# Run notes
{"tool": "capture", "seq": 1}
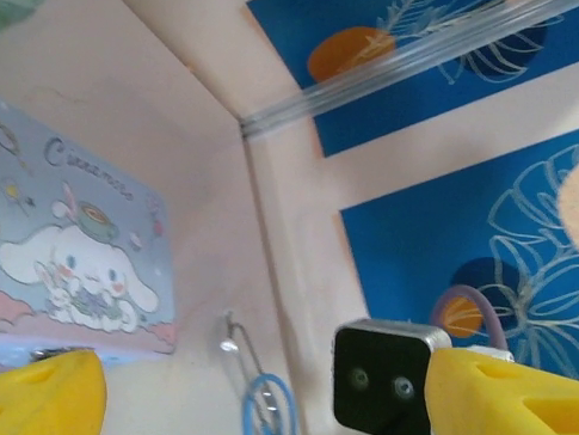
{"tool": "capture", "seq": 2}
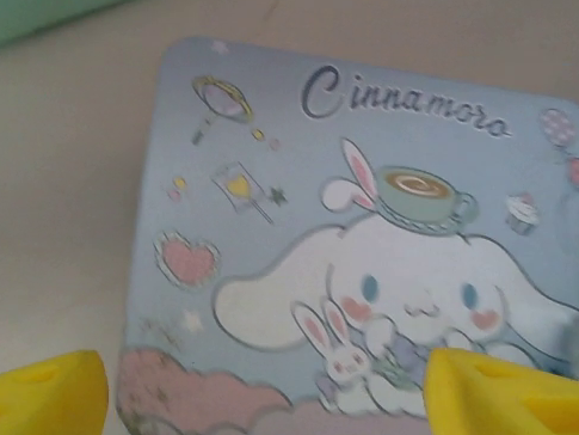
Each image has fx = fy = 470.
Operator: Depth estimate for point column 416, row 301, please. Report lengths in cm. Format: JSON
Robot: {"estimate_cm": 15.2}
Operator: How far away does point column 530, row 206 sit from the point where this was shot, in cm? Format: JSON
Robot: {"estimate_cm": 17.5}
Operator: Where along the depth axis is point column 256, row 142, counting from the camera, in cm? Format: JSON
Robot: {"estimate_cm": 15.3}
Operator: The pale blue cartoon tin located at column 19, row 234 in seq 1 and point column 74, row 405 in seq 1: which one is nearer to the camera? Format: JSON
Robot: {"estimate": "point column 74, row 405 in seq 1"}
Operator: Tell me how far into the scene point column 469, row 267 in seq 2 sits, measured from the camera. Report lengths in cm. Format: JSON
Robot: {"estimate_cm": 16.1}
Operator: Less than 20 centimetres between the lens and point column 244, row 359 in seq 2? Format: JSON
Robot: {"estimate": true}
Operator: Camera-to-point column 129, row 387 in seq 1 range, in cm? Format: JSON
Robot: {"estimate_cm": 37.9}
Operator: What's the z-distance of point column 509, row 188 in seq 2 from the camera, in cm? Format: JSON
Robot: {"estimate_cm": 17.5}
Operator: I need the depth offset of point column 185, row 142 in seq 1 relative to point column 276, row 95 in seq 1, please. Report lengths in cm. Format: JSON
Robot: {"estimate_cm": -26.5}
